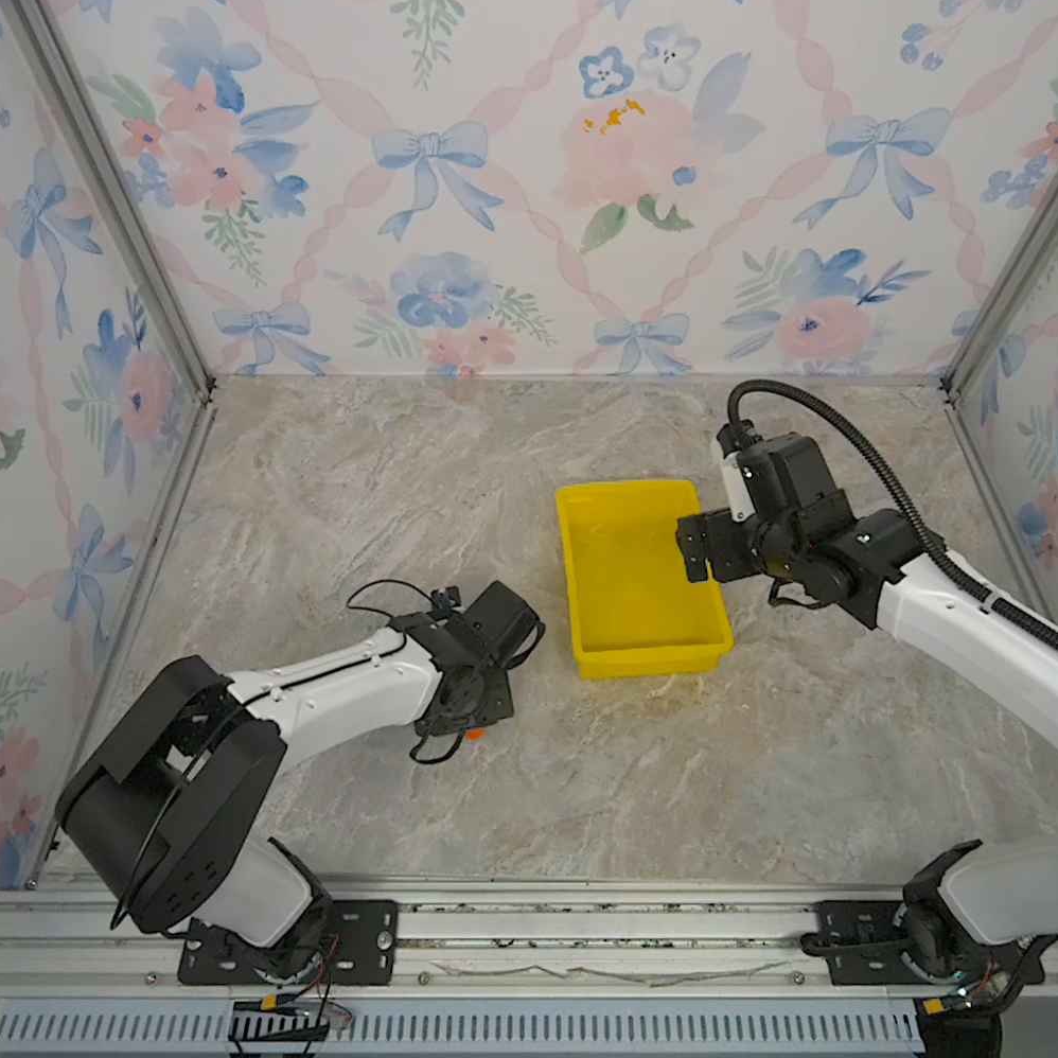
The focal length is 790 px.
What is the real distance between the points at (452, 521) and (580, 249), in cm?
41.1
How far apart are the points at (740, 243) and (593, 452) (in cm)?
35.1
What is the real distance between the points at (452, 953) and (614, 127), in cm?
91.6
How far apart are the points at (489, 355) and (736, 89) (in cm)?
51.0
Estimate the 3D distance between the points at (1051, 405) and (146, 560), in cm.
123.3
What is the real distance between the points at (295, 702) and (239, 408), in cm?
79.0
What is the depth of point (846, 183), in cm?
100.7
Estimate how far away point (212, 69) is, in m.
0.897
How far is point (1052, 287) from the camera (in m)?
1.053
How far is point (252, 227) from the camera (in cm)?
105.5
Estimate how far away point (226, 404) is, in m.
1.204
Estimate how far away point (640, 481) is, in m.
1.114
